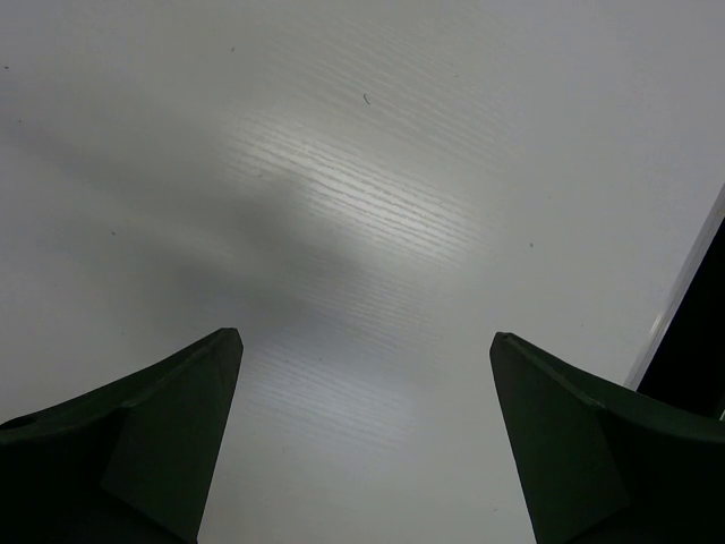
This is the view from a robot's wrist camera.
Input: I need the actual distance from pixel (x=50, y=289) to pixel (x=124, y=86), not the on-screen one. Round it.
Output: 5 inches
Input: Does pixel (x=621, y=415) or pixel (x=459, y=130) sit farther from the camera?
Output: pixel (x=459, y=130)
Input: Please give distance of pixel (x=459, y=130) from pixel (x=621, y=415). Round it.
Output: 8 inches
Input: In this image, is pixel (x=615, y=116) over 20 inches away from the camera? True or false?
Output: false
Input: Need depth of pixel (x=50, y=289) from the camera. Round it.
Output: 9 inches
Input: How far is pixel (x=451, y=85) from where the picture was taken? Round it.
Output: 10 inches
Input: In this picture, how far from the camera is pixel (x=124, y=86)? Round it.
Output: 9 inches
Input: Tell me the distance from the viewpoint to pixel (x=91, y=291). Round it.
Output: 9 inches
